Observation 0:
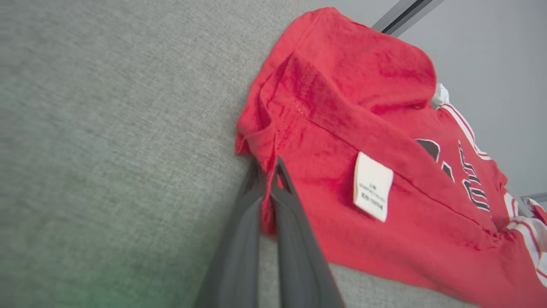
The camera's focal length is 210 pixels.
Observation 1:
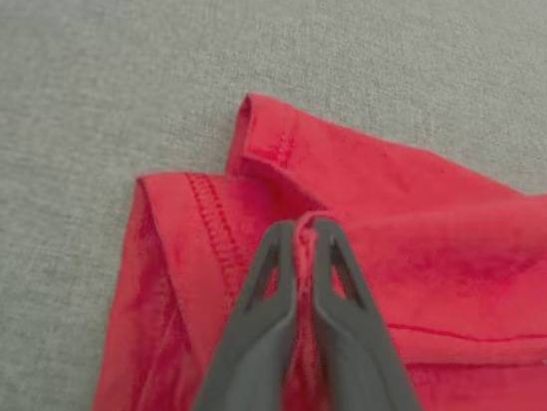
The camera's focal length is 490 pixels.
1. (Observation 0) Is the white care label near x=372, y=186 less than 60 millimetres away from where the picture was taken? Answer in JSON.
{"value": false}
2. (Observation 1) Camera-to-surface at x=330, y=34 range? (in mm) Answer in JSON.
{"value_mm": 214}
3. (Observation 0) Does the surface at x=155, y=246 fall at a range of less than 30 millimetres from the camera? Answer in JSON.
{"value": false}
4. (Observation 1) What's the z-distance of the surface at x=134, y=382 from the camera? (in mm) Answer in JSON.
{"value_mm": 122}
